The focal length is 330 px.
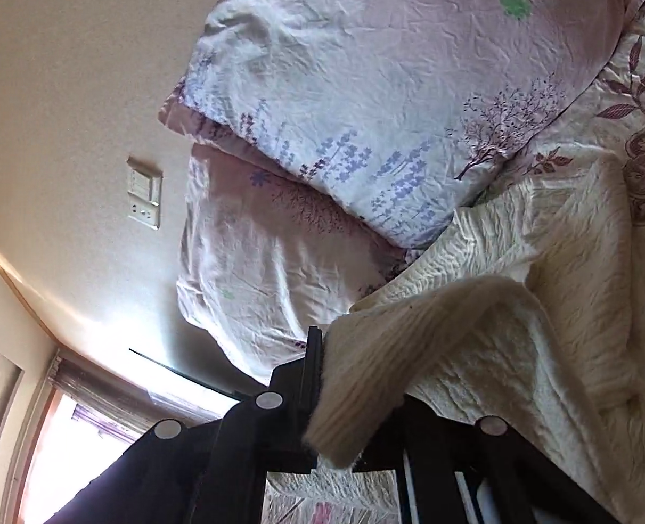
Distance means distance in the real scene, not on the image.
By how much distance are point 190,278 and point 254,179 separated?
0.830 feet

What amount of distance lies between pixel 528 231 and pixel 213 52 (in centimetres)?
34.0

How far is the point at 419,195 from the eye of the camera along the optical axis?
1.042 ft

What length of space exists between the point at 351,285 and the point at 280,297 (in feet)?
0.362

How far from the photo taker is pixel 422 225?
0.352 meters

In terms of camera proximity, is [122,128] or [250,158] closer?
[250,158]

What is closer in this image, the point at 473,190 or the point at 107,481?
the point at 107,481

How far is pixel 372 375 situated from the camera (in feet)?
0.269

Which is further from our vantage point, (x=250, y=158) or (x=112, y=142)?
(x=112, y=142)

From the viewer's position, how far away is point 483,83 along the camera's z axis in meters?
0.199

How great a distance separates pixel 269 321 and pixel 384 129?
0.347m

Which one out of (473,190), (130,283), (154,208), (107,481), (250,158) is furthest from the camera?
(130,283)

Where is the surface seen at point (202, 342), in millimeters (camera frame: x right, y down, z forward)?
(-399, 269, 1017)

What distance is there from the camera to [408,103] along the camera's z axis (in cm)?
23.2

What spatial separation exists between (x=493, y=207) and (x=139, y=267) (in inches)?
32.28

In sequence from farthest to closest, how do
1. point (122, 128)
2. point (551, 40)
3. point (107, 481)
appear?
1. point (122, 128)
2. point (551, 40)
3. point (107, 481)

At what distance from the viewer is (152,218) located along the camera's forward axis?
61.9cm

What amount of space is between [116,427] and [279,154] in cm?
317.2

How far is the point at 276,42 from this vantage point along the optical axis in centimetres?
23.5

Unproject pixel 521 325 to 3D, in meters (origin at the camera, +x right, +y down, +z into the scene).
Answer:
(0.070, 0.023, 0.100)

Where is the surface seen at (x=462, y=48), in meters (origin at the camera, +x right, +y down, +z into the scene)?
(0.098, -0.150, 0.180)

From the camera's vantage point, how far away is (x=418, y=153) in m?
0.272

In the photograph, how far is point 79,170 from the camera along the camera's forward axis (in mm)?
552
